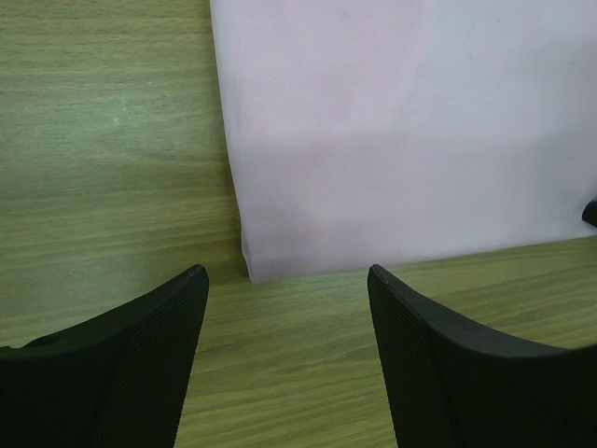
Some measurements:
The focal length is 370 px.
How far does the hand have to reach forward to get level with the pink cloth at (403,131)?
9.0 cm.
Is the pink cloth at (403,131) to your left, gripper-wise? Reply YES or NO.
NO.
